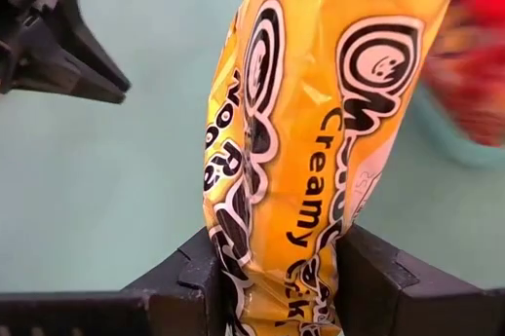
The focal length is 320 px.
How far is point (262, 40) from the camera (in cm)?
6.2
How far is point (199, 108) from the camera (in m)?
0.28
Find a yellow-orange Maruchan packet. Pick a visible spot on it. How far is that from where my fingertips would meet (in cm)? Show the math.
Where the fingertips would meet: pixel (286, 229), depth ≈ 10.9 cm
Yellow-orange Maruchan packet: pixel (323, 56), depth ≈ 5.8 cm
Forward = object depth − fingertip depth = 5.8 − 10.9 = -5.1 cm
Right of the fingertips ≈ 0.2 cm
Down from the fingertips ≈ -4.0 cm
Distance = √(forward² + right² + down²) = √((-5.1)² + 0.2² + (-4.0)²) = 6.5 cm
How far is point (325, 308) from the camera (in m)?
0.08
